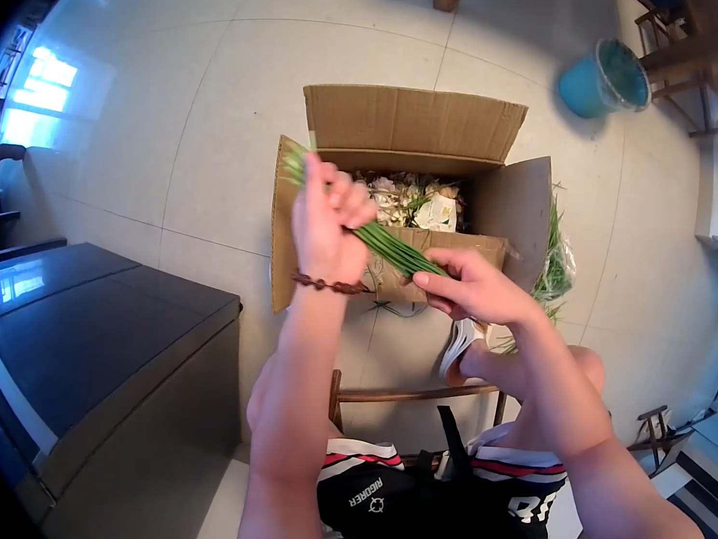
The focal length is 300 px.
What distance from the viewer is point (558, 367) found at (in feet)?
0.903

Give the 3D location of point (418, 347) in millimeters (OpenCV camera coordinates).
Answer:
(181, 247, 900)

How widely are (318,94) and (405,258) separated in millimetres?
299

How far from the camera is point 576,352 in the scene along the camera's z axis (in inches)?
14.01

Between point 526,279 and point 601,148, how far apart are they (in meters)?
0.819

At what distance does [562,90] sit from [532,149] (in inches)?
11.04

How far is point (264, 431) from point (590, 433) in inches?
14.83

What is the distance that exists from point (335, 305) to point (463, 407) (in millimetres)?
957

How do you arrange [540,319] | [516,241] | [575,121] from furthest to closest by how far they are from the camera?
1. [575,121]
2. [516,241]
3. [540,319]

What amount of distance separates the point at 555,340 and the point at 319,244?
275mm

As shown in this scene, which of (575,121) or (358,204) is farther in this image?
(575,121)

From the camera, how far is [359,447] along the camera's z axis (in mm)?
409

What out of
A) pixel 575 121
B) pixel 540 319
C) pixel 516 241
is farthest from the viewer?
pixel 575 121

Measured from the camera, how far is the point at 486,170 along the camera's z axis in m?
0.579

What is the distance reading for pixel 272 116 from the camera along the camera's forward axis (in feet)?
2.611

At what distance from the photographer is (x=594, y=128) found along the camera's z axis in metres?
0.736

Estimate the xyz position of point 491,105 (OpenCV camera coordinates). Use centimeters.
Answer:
(20.3, -26.5, 38.9)

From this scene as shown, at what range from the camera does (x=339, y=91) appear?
39.5 centimetres

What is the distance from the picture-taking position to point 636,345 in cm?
87.1

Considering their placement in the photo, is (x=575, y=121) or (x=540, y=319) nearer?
(x=540, y=319)

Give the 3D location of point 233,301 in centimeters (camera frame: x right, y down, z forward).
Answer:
(-37.3, 9.4, 82.1)

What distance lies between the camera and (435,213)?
62.3 centimetres

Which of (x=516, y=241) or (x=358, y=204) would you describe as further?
(x=516, y=241)
